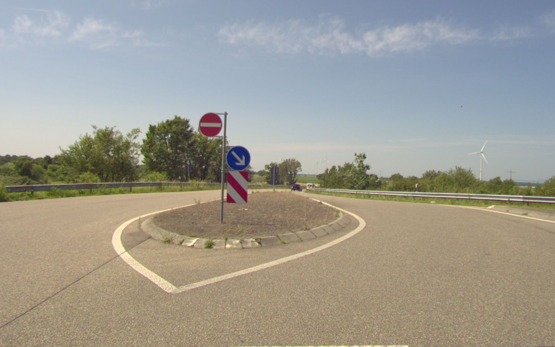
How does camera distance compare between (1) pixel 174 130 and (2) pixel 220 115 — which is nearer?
(2) pixel 220 115

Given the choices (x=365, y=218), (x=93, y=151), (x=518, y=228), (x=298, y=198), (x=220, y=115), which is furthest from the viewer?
(x=93, y=151)

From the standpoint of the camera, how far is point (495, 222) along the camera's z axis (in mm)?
11321

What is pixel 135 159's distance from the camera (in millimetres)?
35024

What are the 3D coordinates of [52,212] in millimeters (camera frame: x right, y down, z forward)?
(-7286, 1223, 12467)

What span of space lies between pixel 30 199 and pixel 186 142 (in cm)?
2846

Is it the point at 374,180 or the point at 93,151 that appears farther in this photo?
the point at 374,180

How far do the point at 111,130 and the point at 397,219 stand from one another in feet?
84.2

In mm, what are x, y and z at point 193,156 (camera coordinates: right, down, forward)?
(-10523, -2076, 48705)

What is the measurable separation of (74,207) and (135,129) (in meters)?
23.2

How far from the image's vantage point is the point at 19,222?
33.2 ft

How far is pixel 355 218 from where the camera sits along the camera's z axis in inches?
473

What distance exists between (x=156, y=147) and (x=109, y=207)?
29.1 metres

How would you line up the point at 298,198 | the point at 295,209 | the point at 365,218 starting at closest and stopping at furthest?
1. the point at 365,218
2. the point at 295,209
3. the point at 298,198

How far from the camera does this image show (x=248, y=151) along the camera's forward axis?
9.33 metres

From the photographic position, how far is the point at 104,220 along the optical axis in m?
10.8

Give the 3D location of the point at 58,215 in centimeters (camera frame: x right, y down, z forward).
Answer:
(-671, 124, 1179)

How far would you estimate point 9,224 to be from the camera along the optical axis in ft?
32.0

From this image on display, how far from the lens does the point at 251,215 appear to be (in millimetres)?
11154

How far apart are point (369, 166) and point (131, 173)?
2873 cm

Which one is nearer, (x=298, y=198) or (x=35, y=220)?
(x=35, y=220)

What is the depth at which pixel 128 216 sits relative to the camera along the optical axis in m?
11.7

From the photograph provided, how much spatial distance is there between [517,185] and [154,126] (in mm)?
48829
